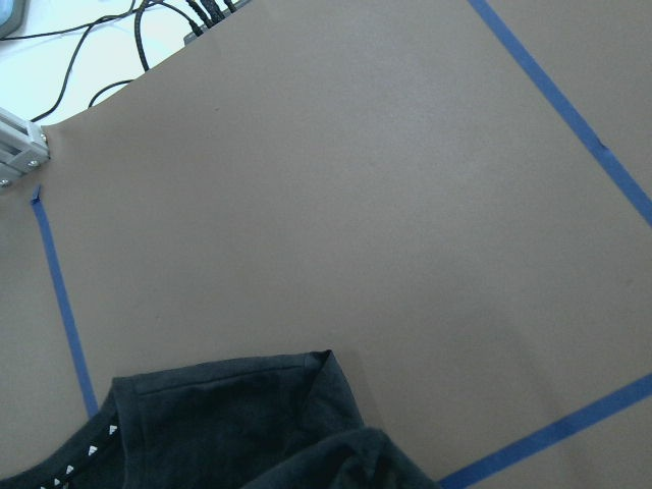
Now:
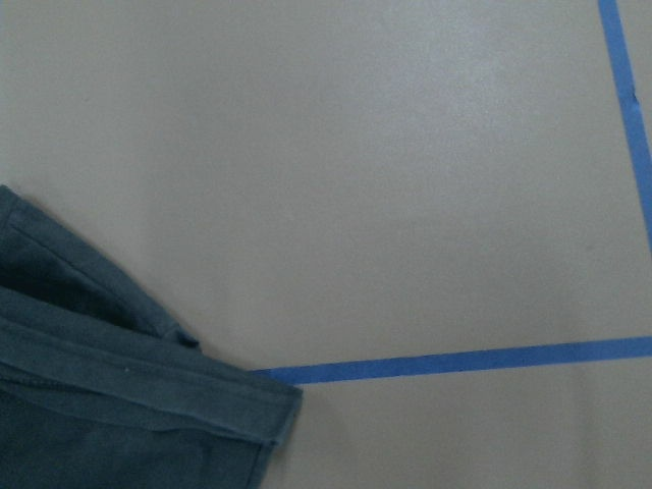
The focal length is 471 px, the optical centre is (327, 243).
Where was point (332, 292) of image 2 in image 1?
[430, 404]
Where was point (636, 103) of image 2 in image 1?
[606, 149]
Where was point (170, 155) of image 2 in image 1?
[244, 337]
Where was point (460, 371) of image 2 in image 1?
[574, 432]
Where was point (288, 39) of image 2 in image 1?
[303, 206]
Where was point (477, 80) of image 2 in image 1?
[469, 180]
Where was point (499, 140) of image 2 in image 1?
[510, 220]
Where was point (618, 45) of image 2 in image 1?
[568, 110]
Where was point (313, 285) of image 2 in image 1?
[411, 404]
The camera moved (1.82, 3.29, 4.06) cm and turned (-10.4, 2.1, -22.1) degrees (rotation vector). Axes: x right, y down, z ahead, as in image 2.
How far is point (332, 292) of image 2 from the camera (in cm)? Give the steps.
In image 1: (430, 404)
Lens distortion: small
Corrected for the turn = (430, 404) rotated by (10.4, -2.1, 22.1) degrees = (359, 336)
Disparity in y = 336 - 292 = 44 px
Pixels from centre = 336 - 243 = 93 px
Depth = (focal length × move down - pixels from centre × move ahead) / disparity = (471 × 3.29 - 93 × 4.06) / 44 = (1549.59 - 377.58) / 44 = 1172.01 / 44 = 26.6 cm
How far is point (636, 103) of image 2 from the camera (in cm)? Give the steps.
In image 1: (606, 149)
Lens distortion: small
Corrected for the turn = (606, 149) rotated by (10.4, -2.1, 22.1) degrees = (623, 174)
Disparity in y = 174 - 103 = 71 px
Pixels from centre = 174 - 243 = -69 px
Depth = (focal length × move down - pixels from centre × move ahead) / disparity = (471 × 3.29 - (-69) × 4.06) / 71 = (1549.59 - (-280.14)) / 71 = 1829.73 / 71 = 25.8 cm
